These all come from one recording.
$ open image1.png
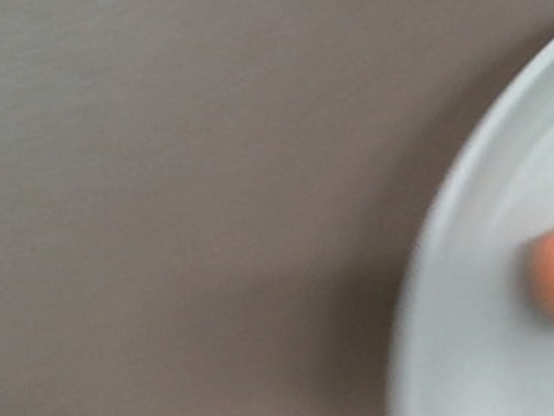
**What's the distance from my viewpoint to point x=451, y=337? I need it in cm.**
~18.8 centimeters

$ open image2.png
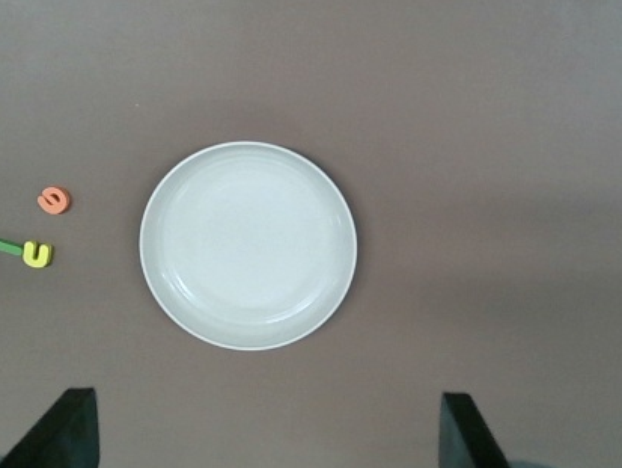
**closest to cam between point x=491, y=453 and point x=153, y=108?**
point x=491, y=453

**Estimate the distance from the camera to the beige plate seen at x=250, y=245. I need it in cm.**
~55.9 centimeters

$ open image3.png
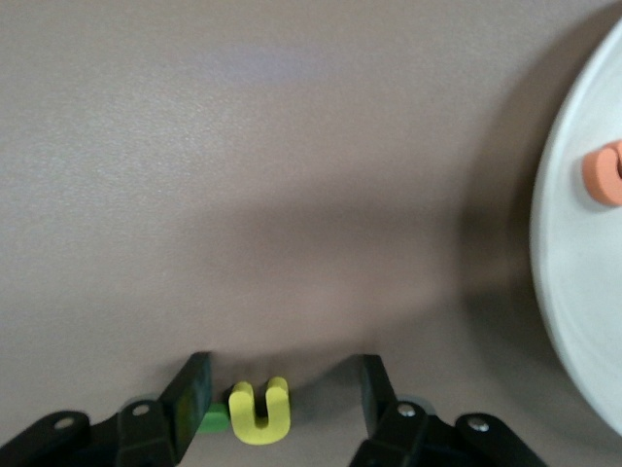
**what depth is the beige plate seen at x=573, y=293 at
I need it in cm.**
~15.1 centimeters

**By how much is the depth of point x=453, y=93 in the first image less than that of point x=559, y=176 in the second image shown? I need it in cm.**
34.2 centimeters

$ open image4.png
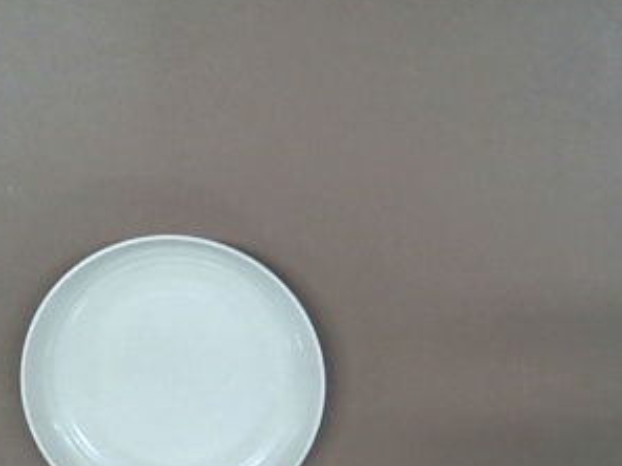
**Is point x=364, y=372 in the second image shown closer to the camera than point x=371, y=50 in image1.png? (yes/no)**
no

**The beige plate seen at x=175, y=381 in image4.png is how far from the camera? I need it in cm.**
~54.1 centimeters

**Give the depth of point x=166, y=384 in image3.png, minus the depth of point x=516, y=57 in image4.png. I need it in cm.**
-37.8 centimeters

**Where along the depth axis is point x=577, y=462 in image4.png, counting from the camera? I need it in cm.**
~56.3 centimeters

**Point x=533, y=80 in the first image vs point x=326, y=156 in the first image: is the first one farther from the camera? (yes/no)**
no

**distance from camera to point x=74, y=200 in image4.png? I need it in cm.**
~52.8 centimeters

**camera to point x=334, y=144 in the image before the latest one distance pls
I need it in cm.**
~14.4 centimeters

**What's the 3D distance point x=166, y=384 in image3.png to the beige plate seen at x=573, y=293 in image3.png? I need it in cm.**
~17.0 centimeters

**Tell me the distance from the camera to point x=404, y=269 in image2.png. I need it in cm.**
~56.7 centimeters

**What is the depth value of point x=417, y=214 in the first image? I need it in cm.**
~20.1 centimeters

